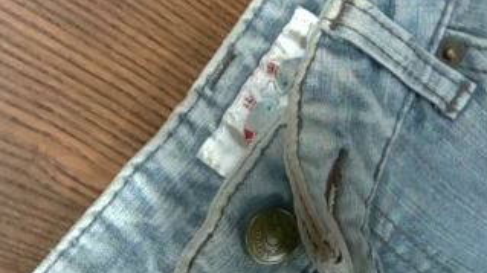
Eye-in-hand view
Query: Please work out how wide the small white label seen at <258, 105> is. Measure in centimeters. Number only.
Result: 1.2
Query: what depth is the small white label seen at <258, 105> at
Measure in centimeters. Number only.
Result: 13.7
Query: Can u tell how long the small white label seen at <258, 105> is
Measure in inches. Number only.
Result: 2.0
